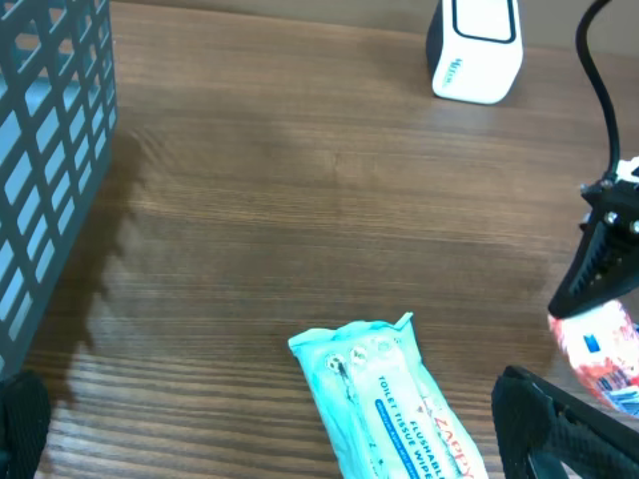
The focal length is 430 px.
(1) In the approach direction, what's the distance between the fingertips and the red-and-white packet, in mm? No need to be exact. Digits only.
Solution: 108
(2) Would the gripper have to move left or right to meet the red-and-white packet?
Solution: right
